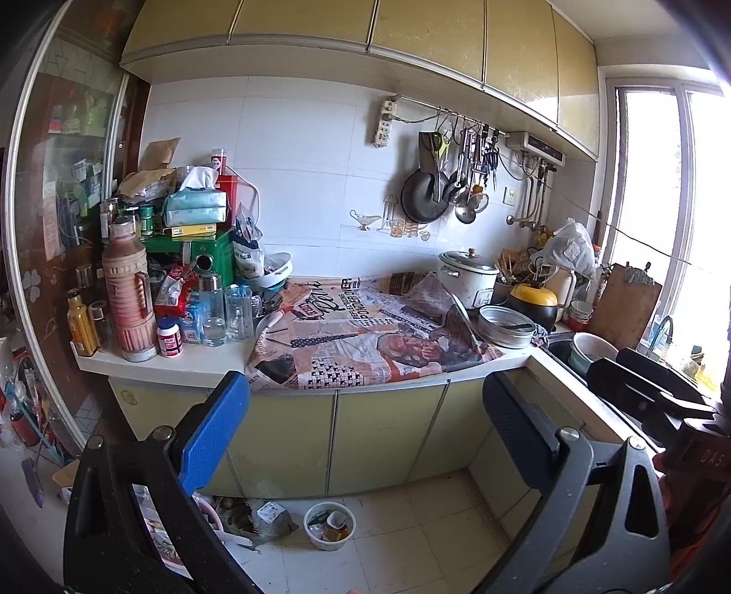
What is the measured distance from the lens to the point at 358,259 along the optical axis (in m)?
1.141

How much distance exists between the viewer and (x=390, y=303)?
1080mm

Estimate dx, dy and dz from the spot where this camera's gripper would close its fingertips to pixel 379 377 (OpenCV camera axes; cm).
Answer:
(3.5, 16.5, 53.6)

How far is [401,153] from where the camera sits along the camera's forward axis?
1.004m

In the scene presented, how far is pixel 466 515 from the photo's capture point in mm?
894

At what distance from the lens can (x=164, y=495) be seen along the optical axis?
0.045 m

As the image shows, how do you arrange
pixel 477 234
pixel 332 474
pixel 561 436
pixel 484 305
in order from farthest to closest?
pixel 477 234, pixel 484 305, pixel 332 474, pixel 561 436

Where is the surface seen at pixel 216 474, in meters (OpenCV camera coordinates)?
(-0.522, 0.628, 0.730)

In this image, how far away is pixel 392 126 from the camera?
94.9 centimetres

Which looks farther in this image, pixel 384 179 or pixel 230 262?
pixel 384 179

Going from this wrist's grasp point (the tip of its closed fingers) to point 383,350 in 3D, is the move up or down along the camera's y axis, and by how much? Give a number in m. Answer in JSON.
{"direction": "down", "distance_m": 0.117}

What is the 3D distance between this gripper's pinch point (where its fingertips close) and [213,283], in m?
0.597

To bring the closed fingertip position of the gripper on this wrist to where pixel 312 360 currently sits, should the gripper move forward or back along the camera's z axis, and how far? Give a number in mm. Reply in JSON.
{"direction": "forward", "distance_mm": 545}

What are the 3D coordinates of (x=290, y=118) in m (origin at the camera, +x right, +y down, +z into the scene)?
(-0.272, -0.641, 0.850)

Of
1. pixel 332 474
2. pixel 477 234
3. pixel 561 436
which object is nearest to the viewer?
pixel 561 436

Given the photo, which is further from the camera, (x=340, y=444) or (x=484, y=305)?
(x=484, y=305)

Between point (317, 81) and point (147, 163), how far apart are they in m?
0.701

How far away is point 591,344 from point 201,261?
4.659 feet

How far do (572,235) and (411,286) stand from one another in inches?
30.80

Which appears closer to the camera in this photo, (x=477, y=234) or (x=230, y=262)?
(x=230, y=262)

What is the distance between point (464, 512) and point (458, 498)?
3.28 inches

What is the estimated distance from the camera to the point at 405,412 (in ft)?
2.572

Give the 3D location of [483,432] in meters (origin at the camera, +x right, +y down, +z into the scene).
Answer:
(0.484, 0.565, 0.987)

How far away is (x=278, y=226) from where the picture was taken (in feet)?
3.294

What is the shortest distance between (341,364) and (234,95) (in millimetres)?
995

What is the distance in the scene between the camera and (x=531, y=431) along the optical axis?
0.074m

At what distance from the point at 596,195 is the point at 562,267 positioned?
0.480m
